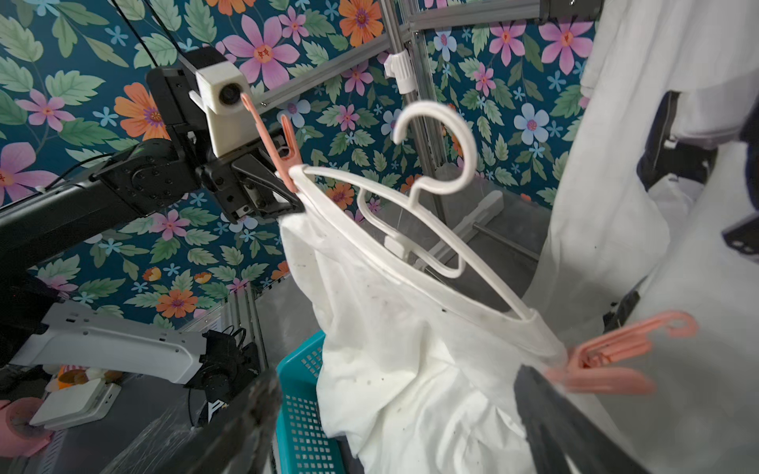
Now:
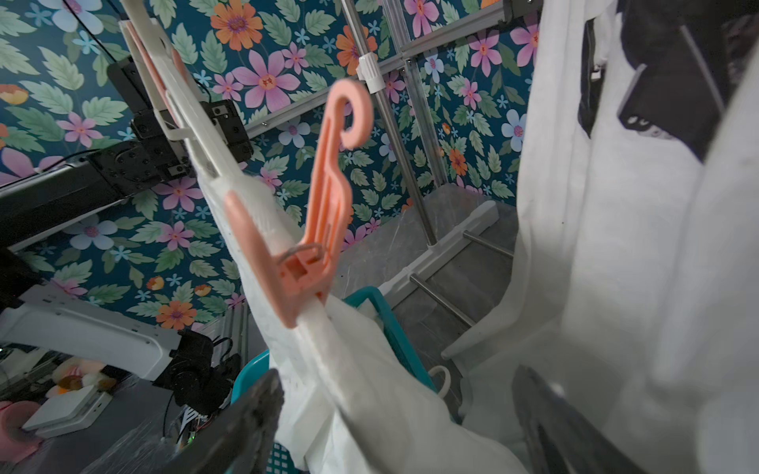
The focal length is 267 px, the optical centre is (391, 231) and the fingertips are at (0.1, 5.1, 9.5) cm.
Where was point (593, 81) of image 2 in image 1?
[666, 148]
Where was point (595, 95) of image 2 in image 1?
[665, 162]
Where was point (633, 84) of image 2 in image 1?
[748, 219]
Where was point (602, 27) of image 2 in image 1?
[688, 106]
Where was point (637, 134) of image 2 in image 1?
[738, 254]
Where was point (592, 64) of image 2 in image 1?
[668, 133]
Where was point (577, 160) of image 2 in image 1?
[628, 206]
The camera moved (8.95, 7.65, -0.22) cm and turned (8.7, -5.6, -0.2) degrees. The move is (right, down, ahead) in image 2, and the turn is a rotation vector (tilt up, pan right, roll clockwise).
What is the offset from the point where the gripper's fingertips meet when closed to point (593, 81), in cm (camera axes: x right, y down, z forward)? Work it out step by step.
Same point in image 1: (666, 148)
Lens distortion: small
Corrected for the turn = (666, 148) rotated by (-8.7, 5.6, 0.2) degrees = (714, 185)
Parallax in x = 714 − 593 = 121 px
Pixels from centre = 714 − 391 = 323 px
Depth = (focal length × move right − pixels from centre × move ahead) ÷ parallax = (267 × 8.95 − 323 × (-0.22)) ÷ 121 = (2389.65 − (-71.06)) ÷ 121 = 2460.71 ÷ 121 = 20.3 cm
Right of the camera ≈ 15.4 cm
Down from the camera ≈ -10.7 cm
Offset = (right, down, depth) − fingertips = (15.4, -10.7, 20.3) − (0.1, 5.1, 9.5) = (15.3, -15.8, 10.8) cm
Between the fingers? no
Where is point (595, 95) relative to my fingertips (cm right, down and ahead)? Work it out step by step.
Same point in image 1: (665, 162)
Lens distortion: small
Corrected for the turn = (665, 162) rotated by (-8.7, 5.6, 0.2) degrees = (715, 200)
Parallax in x = 715 − 595 = 120 px
Pixels from centre = 715 − 391 = 324 px
Depth = (focal length × move right − pixels from centre × move ahead) ÷ parallax = (267 × 8.95 − 324 × (-0.22)) ÷ 120 = (2389.65 − (-71.28)) ÷ 120 = 2460.93 ÷ 120 = 20.5 cm
Right of the camera ≈ 15.7 cm
Down from the camera ≈ -9.7 cm
Offset = (right, down, depth) − fingertips = (15.7, -9.7, 20.5) − (0.1, 5.1, 9.5) = (15.6, -14.8, 11.0) cm
Between the fingers? no
